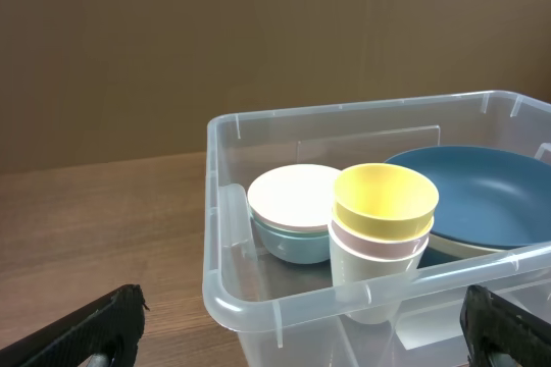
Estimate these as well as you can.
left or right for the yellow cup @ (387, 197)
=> right
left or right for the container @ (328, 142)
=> right
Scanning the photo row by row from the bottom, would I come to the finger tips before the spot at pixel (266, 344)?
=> No
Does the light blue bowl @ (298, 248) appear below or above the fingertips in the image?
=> Above
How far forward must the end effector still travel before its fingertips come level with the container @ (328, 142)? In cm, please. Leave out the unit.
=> 31.2
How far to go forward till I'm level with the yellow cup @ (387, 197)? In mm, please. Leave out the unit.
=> 155
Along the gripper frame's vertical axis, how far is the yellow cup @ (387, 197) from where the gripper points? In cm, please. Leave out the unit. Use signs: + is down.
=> 5.0
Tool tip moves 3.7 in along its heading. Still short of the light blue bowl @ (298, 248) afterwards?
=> Yes
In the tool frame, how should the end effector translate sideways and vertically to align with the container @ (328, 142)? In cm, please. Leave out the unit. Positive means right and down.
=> [2.8, 5.9]
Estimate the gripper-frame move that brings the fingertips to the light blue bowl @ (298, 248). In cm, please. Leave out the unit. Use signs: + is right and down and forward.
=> [-0.6, 12.3, 18.8]
